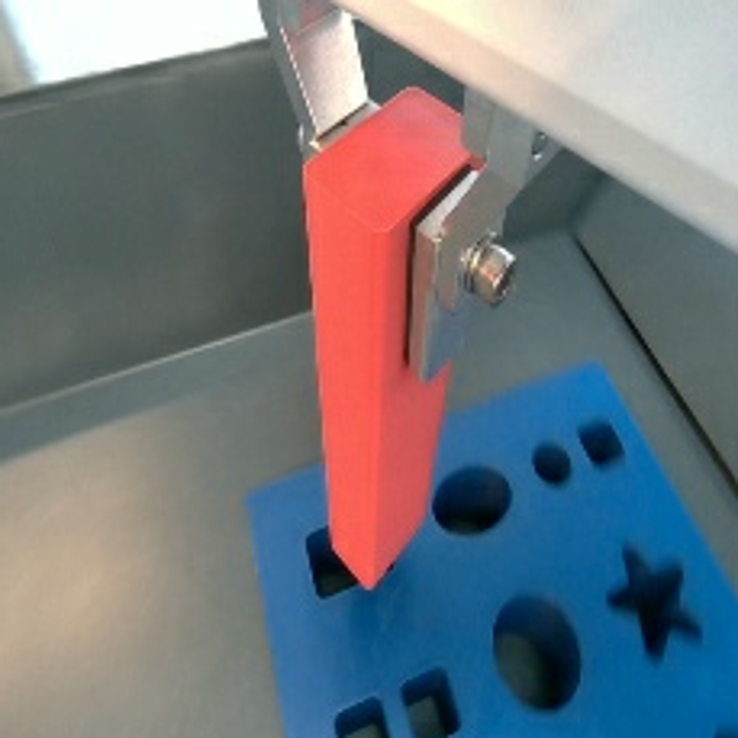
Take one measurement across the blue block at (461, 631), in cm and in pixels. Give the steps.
Physical span ≈ 23.2 cm
Edge pixels: (276, 663), (731, 587)
Span in the image = √((731 − 276)² + (663 − 587)²) = 461 px
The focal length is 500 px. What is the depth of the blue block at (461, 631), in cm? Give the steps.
Depth = focal length × physical span ÷ span in the image = 500 × 23.2 ÷ 461 = 25.2 cm
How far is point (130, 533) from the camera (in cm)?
32.4
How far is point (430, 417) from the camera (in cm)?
17.4
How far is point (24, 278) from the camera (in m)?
0.33
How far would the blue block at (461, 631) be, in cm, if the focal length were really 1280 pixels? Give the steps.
Depth = focal length × physical span ÷ span in the image = 1280 × 23.2 ÷ 461 = 64.4 cm
